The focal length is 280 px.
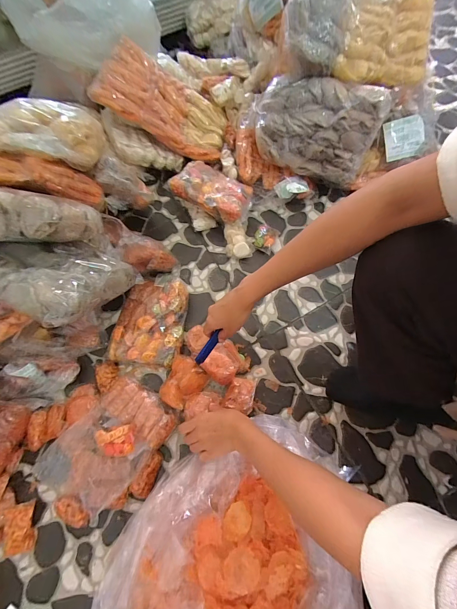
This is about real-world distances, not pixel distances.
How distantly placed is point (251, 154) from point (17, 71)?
2.284 ft

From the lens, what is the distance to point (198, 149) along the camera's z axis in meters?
0.742

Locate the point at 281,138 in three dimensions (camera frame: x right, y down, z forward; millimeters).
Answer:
(125, -387, 644)

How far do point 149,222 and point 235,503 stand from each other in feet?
2.140

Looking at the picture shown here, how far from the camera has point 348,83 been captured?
580 mm

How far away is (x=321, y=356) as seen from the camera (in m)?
0.584

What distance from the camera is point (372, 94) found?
56.6cm

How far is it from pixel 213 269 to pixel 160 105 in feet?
1.391

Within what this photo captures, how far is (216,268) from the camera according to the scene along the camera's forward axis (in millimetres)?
675

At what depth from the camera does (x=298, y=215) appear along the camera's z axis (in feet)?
2.338

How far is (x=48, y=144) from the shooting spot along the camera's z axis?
438mm

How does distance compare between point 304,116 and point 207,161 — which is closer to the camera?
point 304,116

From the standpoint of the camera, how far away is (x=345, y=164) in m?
0.650

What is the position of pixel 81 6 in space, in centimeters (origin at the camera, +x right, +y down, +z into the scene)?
(-31.2, -63.5, 58.7)

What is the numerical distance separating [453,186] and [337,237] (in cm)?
10.6

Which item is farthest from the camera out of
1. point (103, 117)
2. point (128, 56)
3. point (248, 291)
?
point (103, 117)

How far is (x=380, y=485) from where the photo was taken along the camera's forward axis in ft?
1.618

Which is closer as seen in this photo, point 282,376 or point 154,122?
point 282,376

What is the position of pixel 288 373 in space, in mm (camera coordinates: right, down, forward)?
(124, 145, 574)

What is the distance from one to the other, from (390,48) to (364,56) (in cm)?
6.0

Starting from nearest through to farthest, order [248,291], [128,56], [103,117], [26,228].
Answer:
[248,291] < [26,228] < [128,56] < [103,117]

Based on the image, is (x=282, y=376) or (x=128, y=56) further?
(x=128, y=56)

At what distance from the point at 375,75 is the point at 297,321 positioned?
1.819 feet
